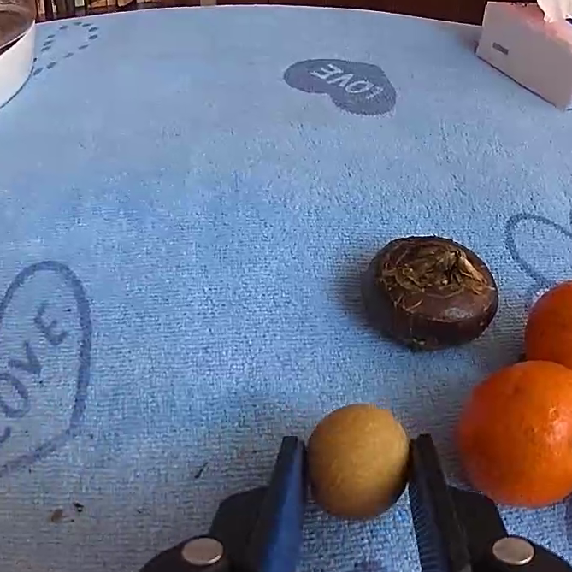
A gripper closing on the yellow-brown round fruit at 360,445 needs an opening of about 2.2cm.
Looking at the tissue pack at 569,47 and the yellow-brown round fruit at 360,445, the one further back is the tissue pack.
